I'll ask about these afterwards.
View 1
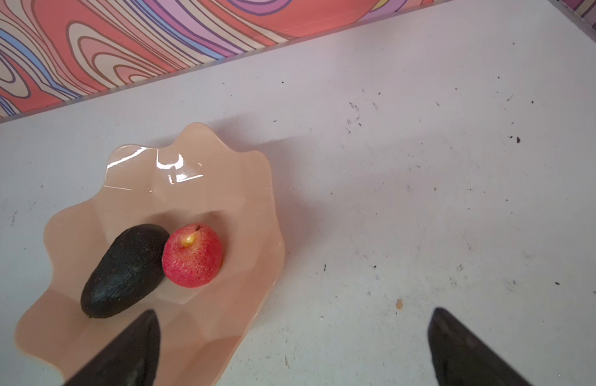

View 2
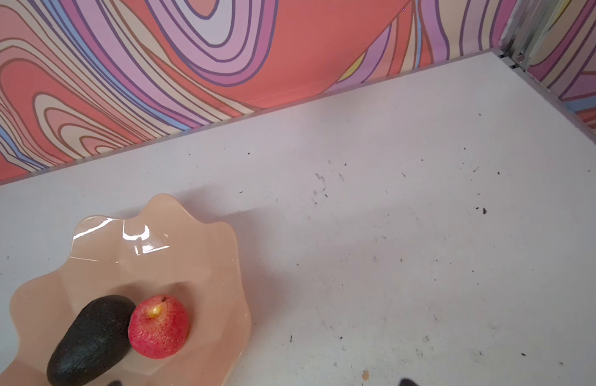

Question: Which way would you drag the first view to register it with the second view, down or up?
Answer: down

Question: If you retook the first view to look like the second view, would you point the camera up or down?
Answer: up

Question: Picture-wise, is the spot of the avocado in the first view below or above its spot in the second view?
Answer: above

